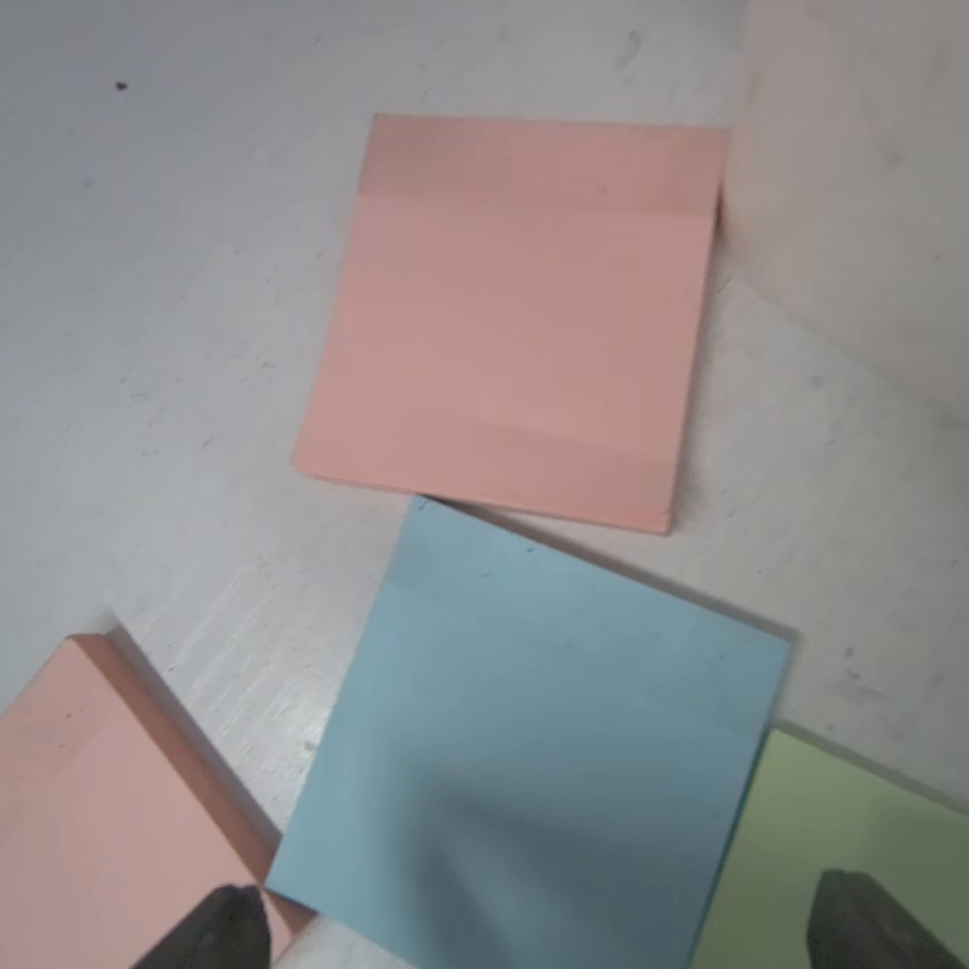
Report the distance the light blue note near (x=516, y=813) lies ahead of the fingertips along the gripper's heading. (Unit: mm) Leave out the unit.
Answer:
28
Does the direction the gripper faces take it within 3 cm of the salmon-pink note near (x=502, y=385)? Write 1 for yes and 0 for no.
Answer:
0
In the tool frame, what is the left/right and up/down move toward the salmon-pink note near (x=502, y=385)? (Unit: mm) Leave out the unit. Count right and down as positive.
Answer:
-1, -49
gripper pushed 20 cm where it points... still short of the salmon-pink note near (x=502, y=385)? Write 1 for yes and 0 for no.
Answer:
0
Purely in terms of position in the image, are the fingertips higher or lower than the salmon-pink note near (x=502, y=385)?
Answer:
lower
